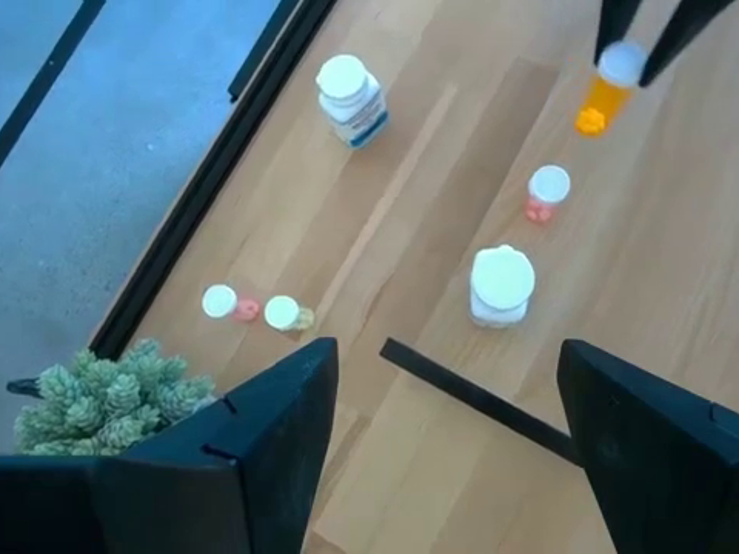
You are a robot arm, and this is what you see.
Which sits closer to the camera, the green plant located at (108, 391) or pixel (354, 294), in this frame?
The green plant located at (108, 391).

camera to pixel (508, 145) distance pls
(in inches)
About 18.1 in from the camera.

Can you estimate how far pixel (191, 485) is from the green plant located at (108, 391), in inches?
It comes to 13.5 in.

